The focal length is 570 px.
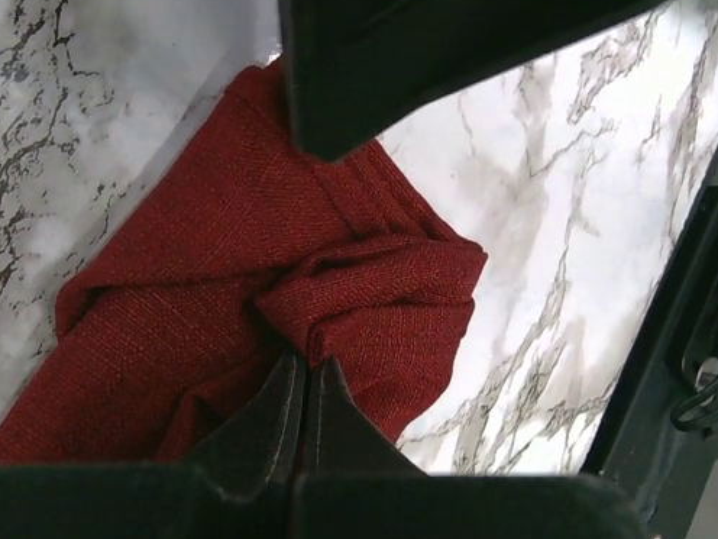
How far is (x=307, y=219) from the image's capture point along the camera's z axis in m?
0.148

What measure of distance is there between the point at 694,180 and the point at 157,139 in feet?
0.929

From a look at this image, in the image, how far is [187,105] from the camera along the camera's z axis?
0.449 ft

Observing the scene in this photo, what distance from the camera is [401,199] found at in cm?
16.7

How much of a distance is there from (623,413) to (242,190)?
248 millimetres

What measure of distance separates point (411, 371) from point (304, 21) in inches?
3.97

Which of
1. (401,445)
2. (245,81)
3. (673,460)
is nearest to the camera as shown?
(245,81)

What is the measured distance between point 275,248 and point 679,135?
24.0 cm

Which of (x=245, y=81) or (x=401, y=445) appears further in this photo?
(x=401, y=445)

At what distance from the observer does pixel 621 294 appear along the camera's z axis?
27.4 centimetres

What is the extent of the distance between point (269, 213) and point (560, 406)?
0.174m

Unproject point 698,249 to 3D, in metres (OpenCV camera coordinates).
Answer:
(0.185, -0.010, 0.314)

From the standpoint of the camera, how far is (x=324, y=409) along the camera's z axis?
0.101 m

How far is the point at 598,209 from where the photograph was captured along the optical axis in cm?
25.2

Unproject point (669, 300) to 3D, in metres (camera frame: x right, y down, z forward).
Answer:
(0.165, 0.017, 0.304)

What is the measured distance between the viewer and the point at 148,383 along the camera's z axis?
131 millimetres

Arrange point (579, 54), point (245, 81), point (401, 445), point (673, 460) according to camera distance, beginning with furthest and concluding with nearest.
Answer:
1. point (673, 460)
2. point (579, 54)
3. point (401, 445)
4. point (245, 81)

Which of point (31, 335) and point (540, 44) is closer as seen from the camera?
point (540, 44)

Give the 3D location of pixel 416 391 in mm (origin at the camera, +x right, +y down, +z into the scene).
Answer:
(17, 36, 168)

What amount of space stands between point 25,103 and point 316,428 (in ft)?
0.295

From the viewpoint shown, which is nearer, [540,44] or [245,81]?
[540,44]

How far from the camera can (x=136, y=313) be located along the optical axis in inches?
5.00

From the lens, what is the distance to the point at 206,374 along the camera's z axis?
0.452 ft
